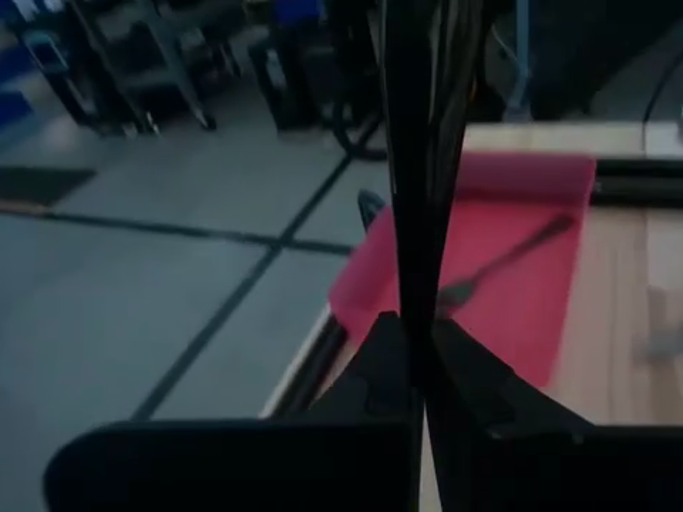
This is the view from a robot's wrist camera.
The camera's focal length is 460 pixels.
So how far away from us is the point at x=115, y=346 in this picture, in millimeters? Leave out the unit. 1818
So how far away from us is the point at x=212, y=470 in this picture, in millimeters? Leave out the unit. 36
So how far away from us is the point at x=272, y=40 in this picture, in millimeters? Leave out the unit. 2764
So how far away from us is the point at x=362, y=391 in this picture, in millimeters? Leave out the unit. 67
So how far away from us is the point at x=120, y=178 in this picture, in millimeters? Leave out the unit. 3043
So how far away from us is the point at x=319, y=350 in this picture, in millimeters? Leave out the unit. 412
